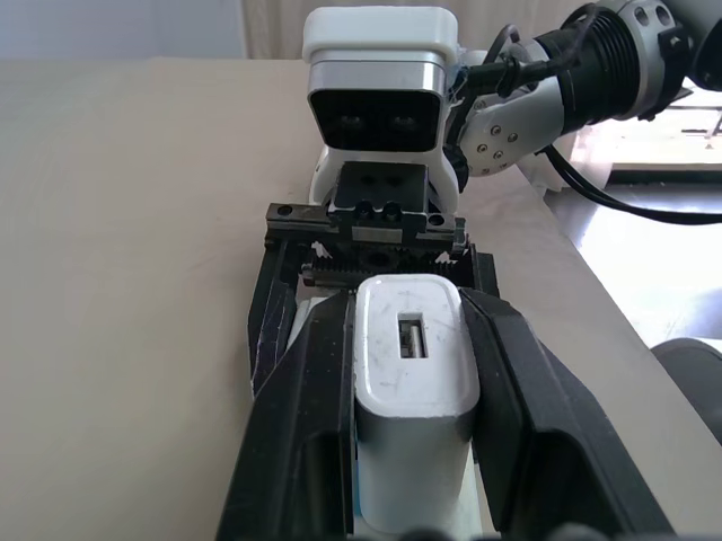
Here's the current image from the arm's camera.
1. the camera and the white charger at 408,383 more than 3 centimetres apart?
yes
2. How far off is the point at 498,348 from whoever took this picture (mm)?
73 millimetres
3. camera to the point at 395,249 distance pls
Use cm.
16.9 centimetres
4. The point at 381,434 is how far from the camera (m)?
0.075 metres
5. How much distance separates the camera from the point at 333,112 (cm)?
14.3 centimetres
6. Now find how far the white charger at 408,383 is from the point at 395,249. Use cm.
9.6 centimetres
